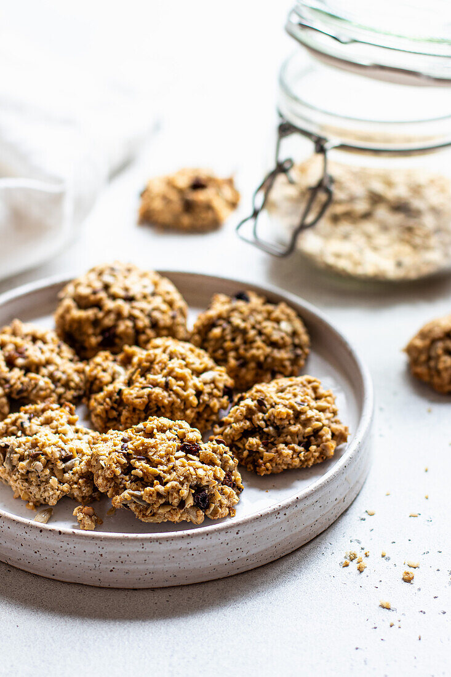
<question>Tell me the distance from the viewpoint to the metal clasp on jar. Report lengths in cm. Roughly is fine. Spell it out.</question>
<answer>fifty-six centimetres</answer>
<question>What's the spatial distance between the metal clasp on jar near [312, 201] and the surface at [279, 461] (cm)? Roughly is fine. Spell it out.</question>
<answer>sixteen centimetres</answer>
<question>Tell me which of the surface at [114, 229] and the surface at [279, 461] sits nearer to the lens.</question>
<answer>the surface at [279, 461]</answer>
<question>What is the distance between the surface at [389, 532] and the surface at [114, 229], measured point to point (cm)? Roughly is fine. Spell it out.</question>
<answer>twenty-eight centimetres</answer>
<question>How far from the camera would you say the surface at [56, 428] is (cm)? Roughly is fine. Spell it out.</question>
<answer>forty-six centimetres</answer>
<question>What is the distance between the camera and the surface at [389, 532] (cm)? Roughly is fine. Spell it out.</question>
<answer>forty-seven centimetres</answer>
